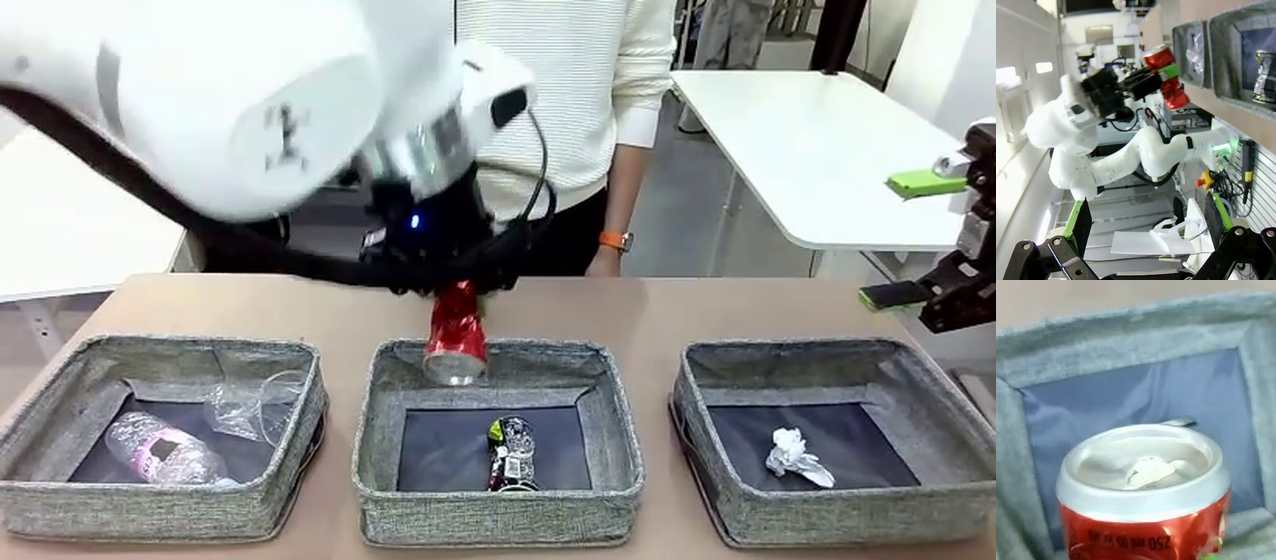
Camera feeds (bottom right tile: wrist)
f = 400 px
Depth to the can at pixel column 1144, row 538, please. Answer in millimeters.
Its depth is about 99 mm.

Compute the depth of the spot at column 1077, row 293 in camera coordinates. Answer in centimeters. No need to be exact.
About 38 cm.

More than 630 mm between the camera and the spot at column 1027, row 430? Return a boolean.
false

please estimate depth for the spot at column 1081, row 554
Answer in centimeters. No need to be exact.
It's about 11 cm away.

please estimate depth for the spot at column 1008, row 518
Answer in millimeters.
Roughly 322 mm from the viewpoint.

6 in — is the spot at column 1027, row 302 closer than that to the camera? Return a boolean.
false

